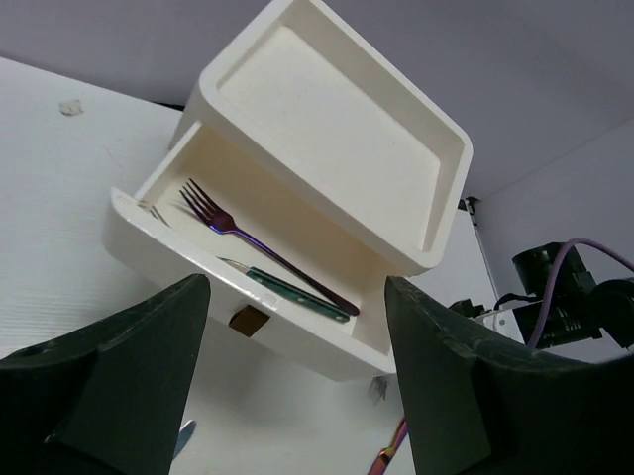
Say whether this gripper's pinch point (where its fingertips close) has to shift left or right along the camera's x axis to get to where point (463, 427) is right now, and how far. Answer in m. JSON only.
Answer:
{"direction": "right", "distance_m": 0.035}

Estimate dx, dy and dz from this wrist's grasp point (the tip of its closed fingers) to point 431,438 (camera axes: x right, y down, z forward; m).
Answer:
(0.036, 0.032, -0.054)

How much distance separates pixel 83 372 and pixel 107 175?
1.619 ft

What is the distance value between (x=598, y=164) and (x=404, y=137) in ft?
1.854

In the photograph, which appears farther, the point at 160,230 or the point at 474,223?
the point at 474,223

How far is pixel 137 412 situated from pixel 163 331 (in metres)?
0.022

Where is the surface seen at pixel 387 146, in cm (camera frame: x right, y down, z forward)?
(8.5, -10.3, 42.4)

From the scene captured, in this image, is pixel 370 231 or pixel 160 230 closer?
pixel 160 230

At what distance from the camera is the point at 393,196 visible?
39.4 centimetres

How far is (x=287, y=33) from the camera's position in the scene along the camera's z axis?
412 mm

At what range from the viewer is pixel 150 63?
53.7 cm

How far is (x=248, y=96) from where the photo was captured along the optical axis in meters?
0.343

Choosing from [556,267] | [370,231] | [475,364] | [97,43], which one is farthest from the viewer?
[97,43]

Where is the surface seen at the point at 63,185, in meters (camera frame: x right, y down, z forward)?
(-0.297, -0.067, 0.465)

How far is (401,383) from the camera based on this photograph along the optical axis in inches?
5.00

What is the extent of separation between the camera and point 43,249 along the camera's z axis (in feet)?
1.392

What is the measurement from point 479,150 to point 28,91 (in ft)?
2.559

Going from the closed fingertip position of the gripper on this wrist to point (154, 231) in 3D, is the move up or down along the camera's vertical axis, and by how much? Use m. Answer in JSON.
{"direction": "up", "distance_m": 0.024}

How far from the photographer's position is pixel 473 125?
0.733 m

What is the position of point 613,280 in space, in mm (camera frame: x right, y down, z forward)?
(331, 43, 419)

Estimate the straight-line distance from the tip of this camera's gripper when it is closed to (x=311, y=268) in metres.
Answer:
0.251

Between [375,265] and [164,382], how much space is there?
0.342 meters

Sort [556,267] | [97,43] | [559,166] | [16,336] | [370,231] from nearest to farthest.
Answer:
[370,231] < [16,336] < [556,267] < [97,43] < [559,166]

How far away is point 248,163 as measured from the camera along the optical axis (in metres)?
0.399

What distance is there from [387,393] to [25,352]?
0.578 metres

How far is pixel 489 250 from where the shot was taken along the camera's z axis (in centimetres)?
95.0

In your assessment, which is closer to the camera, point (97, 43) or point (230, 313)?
point (230, 313)
